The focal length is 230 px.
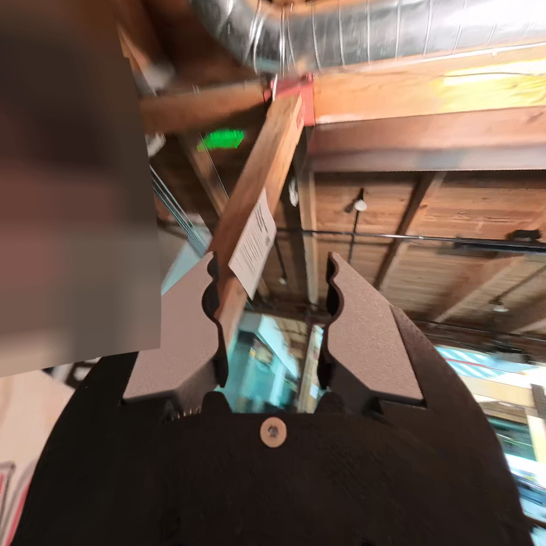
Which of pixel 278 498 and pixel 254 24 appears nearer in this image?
pixel 278 498

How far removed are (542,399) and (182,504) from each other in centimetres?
399.5

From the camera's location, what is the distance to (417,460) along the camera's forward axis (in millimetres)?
46

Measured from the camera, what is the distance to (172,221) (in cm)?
357.9

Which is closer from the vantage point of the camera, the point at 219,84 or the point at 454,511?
the point at 454,511

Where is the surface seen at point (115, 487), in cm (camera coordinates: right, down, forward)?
(-2.9, 3.9, 4.2)

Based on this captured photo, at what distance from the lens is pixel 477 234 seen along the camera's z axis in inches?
113.71

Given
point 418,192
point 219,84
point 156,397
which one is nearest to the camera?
point 156,397

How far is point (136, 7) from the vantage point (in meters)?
1.72

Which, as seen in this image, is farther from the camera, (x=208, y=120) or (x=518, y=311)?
(x=518, y=311)

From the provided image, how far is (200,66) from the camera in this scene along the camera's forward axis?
79.69 inches

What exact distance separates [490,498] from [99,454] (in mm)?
79

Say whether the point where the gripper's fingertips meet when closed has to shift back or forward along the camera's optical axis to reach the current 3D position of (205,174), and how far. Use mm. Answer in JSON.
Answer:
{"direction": "forward", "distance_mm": 2649}

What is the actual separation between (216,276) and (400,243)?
3.38 metres

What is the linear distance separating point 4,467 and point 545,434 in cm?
647.3

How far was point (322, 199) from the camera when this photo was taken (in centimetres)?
299.7

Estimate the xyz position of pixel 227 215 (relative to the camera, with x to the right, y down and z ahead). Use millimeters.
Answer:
(-206, -262, 1036)

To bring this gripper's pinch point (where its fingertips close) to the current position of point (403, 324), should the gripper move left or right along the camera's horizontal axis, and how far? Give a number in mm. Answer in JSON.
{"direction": "right", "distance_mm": 46}

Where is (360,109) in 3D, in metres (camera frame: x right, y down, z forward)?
(0.583, -1.096, 1.531)

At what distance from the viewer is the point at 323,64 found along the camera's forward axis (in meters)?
1.20

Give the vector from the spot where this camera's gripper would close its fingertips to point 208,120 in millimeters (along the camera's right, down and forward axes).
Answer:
(-521, -1215, 1693)

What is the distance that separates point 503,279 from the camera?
11.440 ft

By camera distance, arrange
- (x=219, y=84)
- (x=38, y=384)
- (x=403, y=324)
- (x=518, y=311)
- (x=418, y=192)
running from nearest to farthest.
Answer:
(x=403, y=324) → (x=38, y=384) → (x=219, y=84) → (x=418, y=192) → (x=518, y=311)

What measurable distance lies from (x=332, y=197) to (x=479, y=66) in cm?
173.2

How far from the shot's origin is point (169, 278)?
3.38 m

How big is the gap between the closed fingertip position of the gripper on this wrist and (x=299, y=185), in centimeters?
258.3

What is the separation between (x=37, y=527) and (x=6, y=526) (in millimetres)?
358
